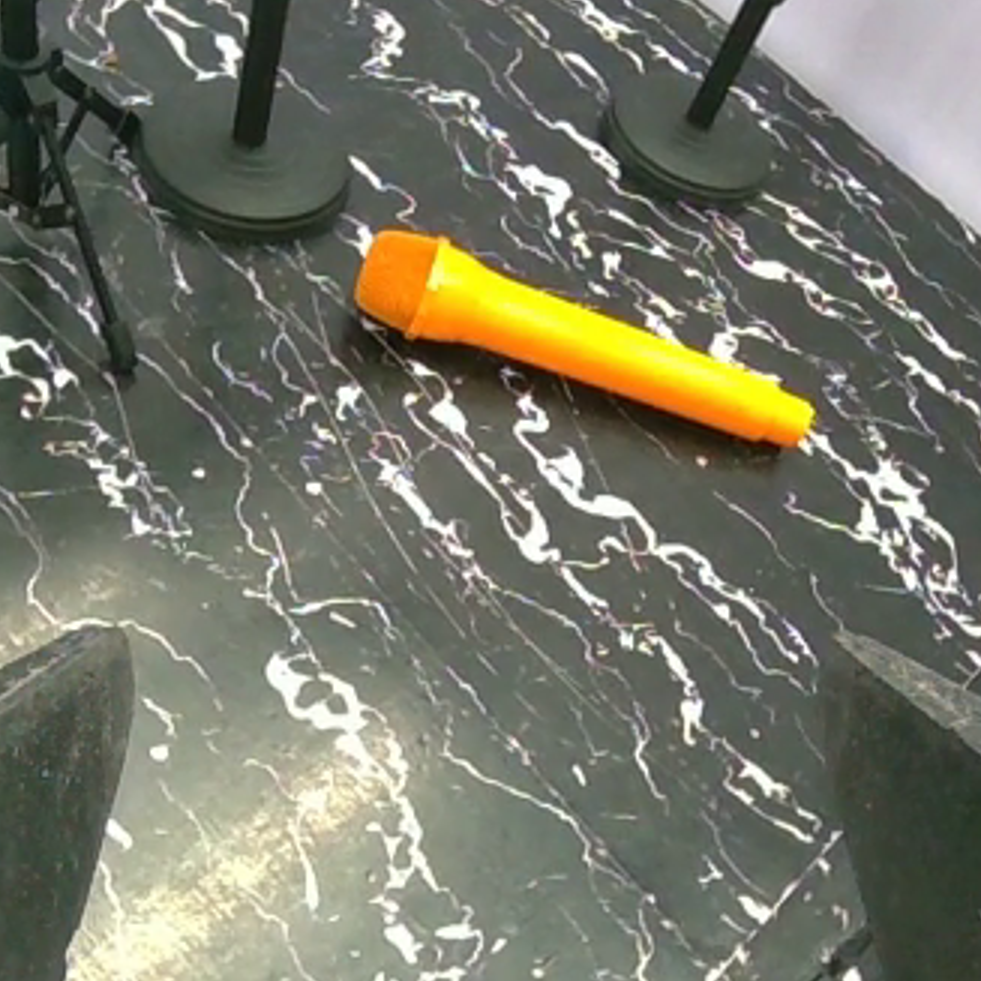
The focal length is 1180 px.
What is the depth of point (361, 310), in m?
0.577
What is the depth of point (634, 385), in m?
0.574
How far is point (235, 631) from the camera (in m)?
0.463
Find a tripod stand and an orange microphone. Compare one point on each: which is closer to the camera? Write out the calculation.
Tripod stand: at (7, 94), depth ≈ 46.4 cm
Orange microphone: at (421, 283), depth ≈ 53.8 cm
Depths: 46.4 < 53.8
Answer: tripod stand
